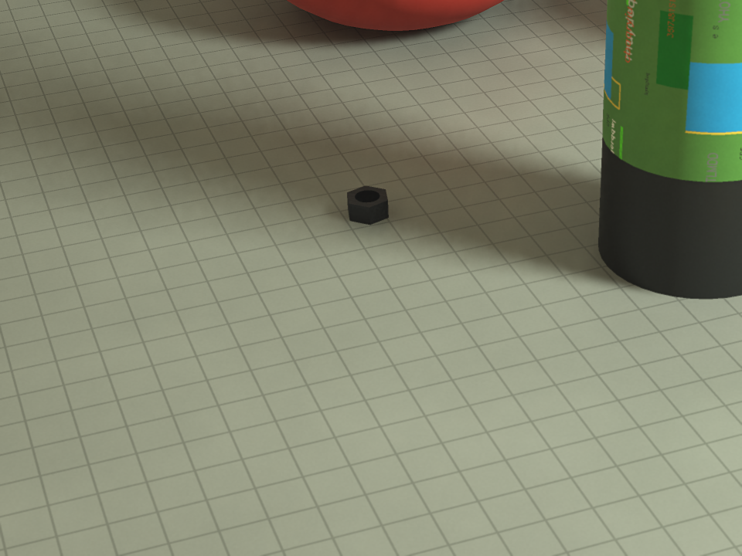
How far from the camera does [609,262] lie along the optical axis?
51.2 centimetres

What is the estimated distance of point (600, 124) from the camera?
0.595 meters

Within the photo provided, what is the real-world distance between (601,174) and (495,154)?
3.06 inches

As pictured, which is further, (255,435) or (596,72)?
(596,72)

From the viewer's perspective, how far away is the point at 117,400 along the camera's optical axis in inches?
18.27

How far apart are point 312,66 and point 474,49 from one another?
0.212ft

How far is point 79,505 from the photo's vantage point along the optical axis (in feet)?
1.397

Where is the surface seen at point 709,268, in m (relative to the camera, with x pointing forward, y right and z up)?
(0.490, 0.100, 0.003)

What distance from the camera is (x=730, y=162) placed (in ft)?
1.546

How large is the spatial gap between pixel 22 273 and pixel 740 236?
22.1cm

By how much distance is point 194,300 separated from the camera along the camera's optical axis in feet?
1.661

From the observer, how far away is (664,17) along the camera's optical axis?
17.88 inches

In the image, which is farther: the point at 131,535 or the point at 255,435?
the point at 255,435

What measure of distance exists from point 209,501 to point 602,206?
6.36 inches

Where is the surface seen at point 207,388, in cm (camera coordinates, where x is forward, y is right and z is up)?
(46.7, -4.6, -3.1)

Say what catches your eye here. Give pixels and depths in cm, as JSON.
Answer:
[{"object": "nut", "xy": [367, 205], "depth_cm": 53.8}]

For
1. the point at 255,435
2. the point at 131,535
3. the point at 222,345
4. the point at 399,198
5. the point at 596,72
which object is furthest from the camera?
the point at 596,72

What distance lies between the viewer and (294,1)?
2.154 ft
